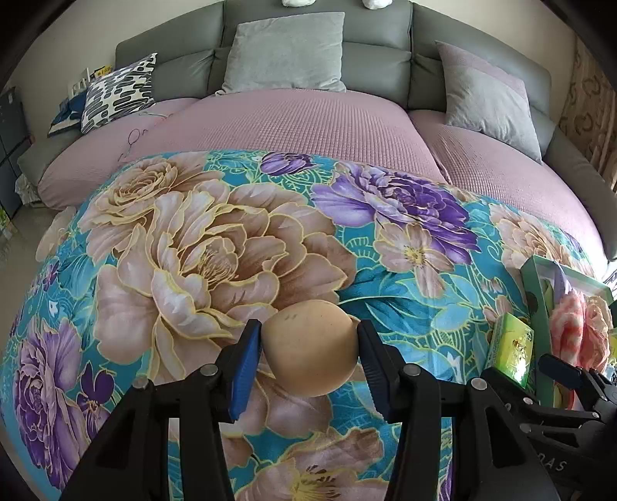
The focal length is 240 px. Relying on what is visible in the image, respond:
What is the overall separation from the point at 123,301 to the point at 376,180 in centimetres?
32.0

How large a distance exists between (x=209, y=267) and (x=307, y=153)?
232 mm

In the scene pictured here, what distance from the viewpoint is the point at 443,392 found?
6.4 cm

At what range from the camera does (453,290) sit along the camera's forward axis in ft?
0.635

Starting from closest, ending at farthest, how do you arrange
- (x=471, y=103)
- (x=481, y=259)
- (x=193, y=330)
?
(x=193, y=330), (x=481, y=259), (x=471, y=103)

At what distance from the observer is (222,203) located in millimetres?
247

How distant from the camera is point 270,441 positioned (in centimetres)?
12.6

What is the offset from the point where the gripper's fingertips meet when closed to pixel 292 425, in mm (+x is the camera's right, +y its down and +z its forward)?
(-10, 73, 2)

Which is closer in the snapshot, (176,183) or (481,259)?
(481,259)

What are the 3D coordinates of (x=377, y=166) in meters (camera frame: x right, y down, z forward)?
(0.103, -0.145, 0.316)

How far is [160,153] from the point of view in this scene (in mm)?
351

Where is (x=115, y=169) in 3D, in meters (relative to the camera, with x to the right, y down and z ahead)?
(-0.483, -0.242, 0.414)

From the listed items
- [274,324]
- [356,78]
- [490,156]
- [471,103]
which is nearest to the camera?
[274,324]

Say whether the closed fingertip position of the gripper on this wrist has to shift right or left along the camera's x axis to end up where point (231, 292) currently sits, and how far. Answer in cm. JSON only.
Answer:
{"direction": "left", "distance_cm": 6.2}

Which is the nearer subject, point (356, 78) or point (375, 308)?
point (375, 308)

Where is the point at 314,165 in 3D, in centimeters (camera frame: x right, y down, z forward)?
(1.0, -13.5, 30.0)

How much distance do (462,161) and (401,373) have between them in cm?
49.8

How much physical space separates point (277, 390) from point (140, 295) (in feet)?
0.486

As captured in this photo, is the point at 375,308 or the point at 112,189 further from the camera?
the point at 112,189

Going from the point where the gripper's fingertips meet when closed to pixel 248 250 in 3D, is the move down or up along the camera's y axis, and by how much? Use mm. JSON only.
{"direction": "up", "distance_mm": 49}

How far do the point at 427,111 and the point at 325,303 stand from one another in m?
0.850

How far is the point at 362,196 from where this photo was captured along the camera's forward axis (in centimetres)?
26.3

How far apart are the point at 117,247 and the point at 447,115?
0.815 m

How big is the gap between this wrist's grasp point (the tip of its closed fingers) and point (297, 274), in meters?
0.075

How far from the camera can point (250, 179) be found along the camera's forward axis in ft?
0.905

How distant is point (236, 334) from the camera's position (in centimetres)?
16.8

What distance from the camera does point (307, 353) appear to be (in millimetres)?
99
